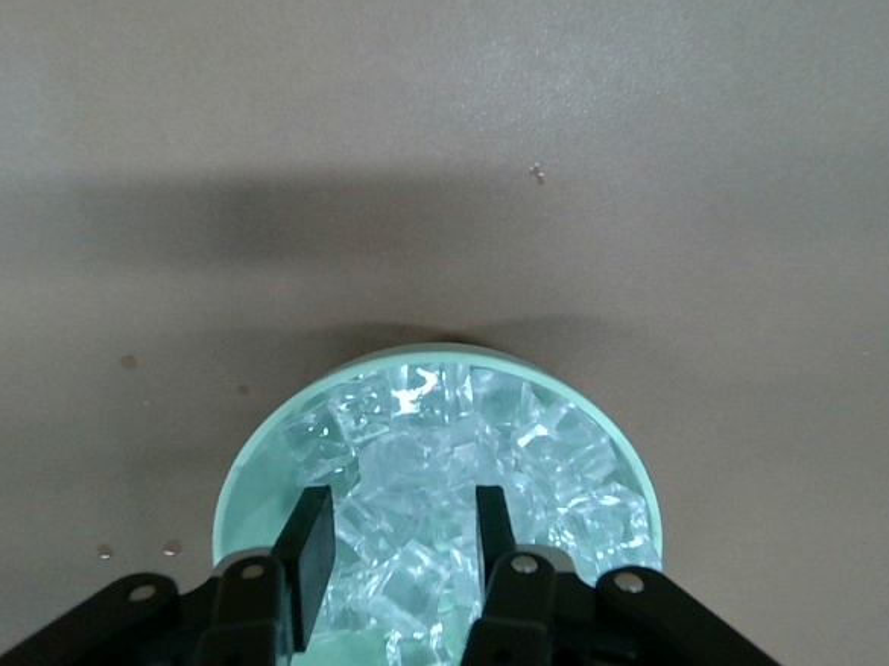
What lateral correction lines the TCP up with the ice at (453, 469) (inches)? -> right by 0.6 in
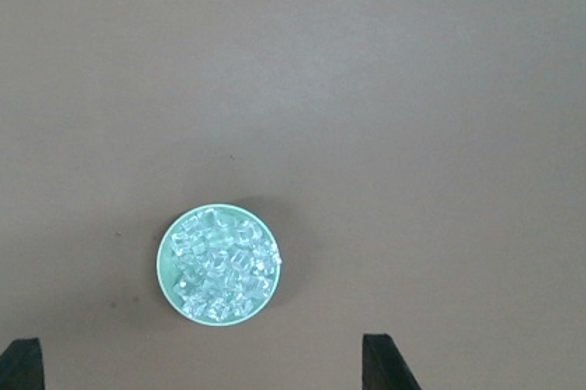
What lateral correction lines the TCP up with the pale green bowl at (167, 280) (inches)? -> left by 2.5 in
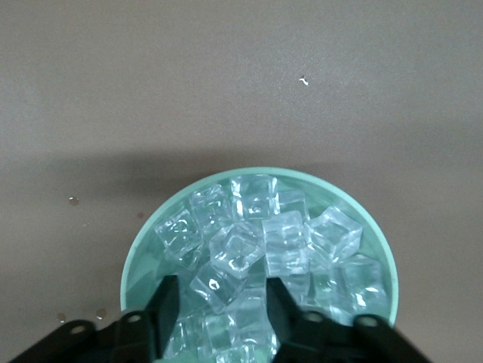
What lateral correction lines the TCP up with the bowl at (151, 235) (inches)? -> left by 1.4 in
